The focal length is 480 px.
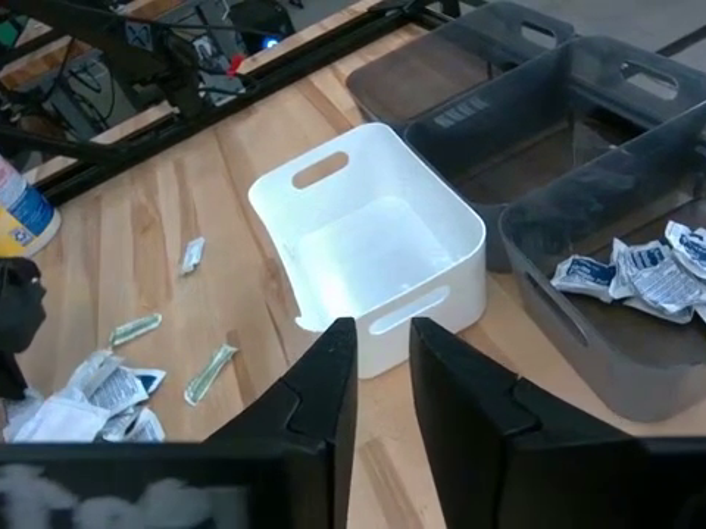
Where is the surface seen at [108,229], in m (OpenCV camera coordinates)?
(-0.319, -0.045, 0.615)

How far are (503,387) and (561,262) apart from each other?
31.5 centimetres

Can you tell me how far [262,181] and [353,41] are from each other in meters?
0.416

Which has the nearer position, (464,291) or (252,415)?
(252,415)

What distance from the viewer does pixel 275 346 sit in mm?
402

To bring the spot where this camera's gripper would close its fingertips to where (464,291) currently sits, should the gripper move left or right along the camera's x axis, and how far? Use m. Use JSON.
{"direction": "right", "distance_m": 0.064}

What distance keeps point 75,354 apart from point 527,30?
565 mm

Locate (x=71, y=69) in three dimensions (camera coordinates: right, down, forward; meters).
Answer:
(-0.892, -0.617, 1.486)

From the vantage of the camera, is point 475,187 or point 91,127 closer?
point 475,187

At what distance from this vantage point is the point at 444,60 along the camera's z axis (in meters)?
0.531

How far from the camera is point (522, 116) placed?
0.445 meters

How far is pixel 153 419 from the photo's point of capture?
38.6 centimetres

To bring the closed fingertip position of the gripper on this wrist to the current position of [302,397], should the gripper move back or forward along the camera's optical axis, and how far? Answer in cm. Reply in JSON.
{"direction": "back", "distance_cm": 4.1}

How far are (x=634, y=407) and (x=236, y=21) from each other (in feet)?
8.030

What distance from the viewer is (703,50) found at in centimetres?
178.5

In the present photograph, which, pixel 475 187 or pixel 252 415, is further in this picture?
pixel 475 187

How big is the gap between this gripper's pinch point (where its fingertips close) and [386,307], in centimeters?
18.3

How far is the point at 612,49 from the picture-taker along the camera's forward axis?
39.8 centimetres

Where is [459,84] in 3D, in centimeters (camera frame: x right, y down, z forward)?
(12.4, -21.0, 55.6)

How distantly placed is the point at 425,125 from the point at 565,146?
14.2cm

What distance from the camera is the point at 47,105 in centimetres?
157.1

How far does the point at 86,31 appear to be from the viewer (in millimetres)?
542

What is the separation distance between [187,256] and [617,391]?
0.419m

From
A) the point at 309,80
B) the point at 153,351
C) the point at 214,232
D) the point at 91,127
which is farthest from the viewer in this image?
the point at 91,127

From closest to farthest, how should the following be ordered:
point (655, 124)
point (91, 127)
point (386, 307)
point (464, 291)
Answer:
point (386, 307), point (464, 291), point (655, 124), point (91, 127)

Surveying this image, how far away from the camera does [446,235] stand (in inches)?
15.14

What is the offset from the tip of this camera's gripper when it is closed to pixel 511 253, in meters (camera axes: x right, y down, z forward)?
(0.090, -0.025, 0.192)
